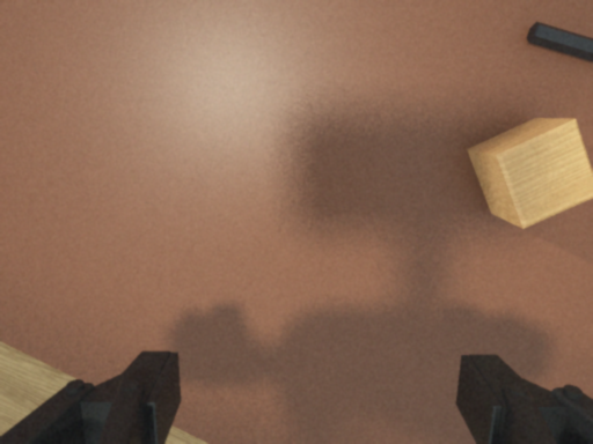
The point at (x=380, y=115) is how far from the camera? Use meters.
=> 0.231 meters
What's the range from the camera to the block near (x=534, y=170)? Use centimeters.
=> 20.3 centimeters
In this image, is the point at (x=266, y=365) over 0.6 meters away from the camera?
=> Nope
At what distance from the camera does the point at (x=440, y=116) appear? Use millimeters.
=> 232 millimeters
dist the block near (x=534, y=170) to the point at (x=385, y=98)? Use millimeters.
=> 75 millimeters
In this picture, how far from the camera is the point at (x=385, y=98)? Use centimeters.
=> 22.9 centimeters
